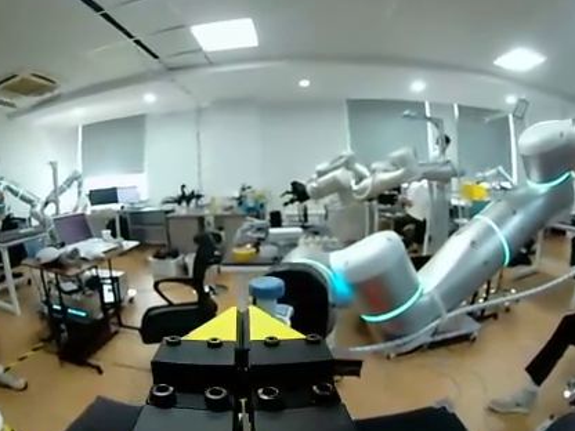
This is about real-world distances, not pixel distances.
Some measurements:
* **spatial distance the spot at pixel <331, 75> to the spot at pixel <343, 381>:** 3.5 metres
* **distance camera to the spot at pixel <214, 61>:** 3.1 metres
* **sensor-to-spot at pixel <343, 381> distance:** 1.5 metres
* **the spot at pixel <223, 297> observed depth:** 2.8 metres
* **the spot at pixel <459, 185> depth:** 4.5 metres
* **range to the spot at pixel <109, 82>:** 3.1 metres
